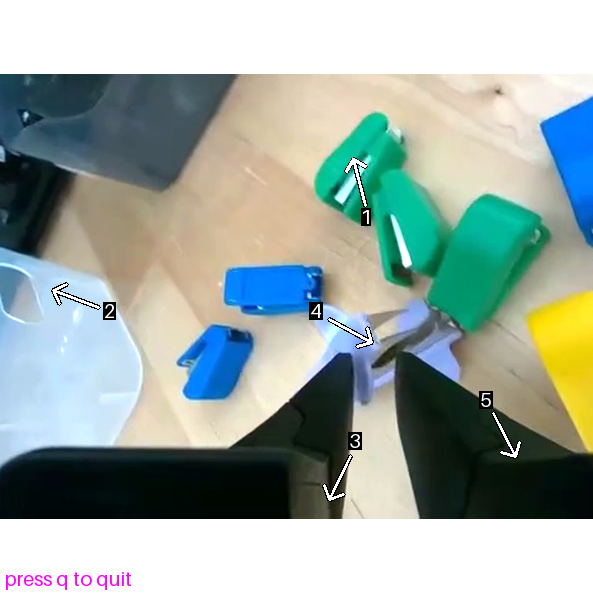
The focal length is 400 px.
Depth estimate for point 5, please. ~5.3 centimeters.
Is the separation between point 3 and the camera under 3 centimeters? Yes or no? No.
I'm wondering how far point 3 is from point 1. ~12.5 centimeters.
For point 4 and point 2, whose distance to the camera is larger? Point 2.
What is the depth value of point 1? ~15.0 centimeters.
